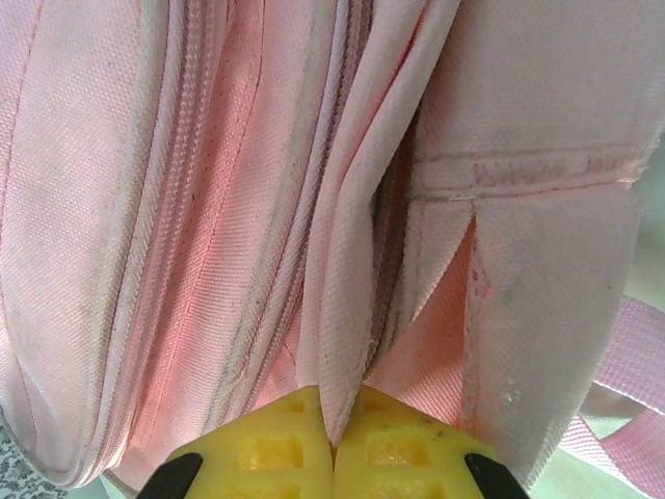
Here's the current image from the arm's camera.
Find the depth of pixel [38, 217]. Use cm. I'd estimate 10.0cm.
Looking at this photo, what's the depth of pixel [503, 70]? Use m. Its depth is about 0.069m.
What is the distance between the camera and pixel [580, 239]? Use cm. Close to 7.1cm.
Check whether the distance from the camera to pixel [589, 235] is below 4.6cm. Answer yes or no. No.
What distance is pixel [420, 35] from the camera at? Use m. The camera is 0.067m from pixel [420, 35].
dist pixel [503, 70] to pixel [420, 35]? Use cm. roughly 1.6cm
